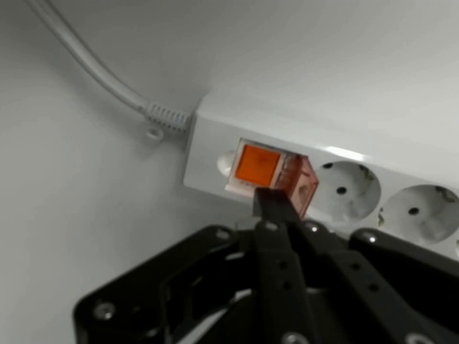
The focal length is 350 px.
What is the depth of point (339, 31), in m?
0.188
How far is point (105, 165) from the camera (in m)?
0.253
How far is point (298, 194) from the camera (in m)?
0.175
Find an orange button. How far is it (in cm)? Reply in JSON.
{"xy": [257, 165], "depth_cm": 18.5}
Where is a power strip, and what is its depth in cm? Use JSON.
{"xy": [383, 178], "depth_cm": 17.8}
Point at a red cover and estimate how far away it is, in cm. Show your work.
Pixel: (304, 186)
Endpoints: (279, 176), (314, 192)
Size in pixels = √((314 - 279)² + (192 - 176)²) = 38 px
True size ≈ 2.0 cm
Distance from the camera = focal length × true size / size in pixels = 350 × 2.0 / 38 = 18.4 cm
